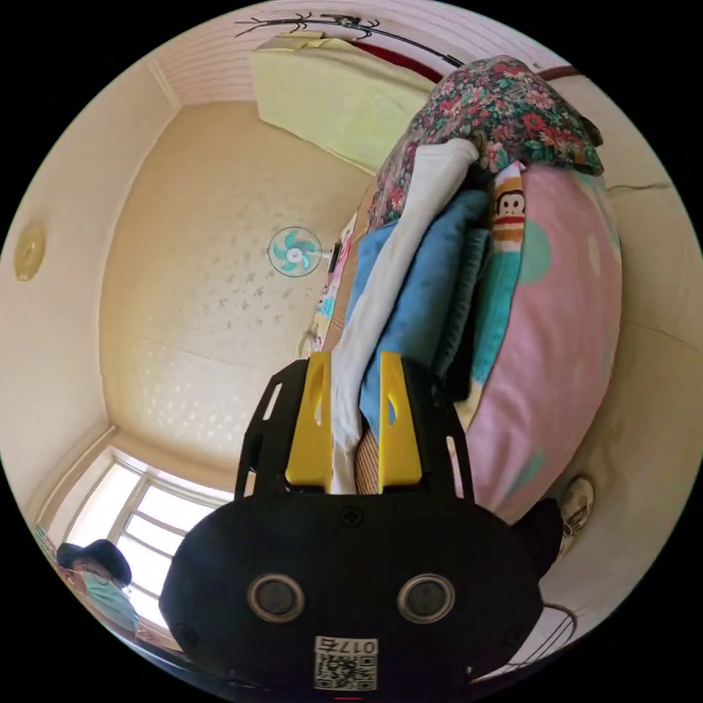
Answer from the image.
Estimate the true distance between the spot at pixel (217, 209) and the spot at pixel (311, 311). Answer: 1.49 m
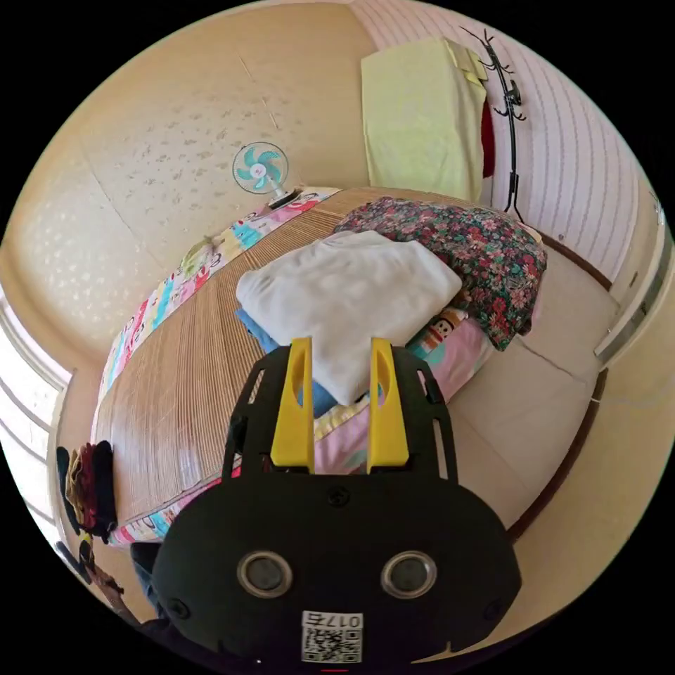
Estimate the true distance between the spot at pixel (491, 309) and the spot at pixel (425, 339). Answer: 0.16 m
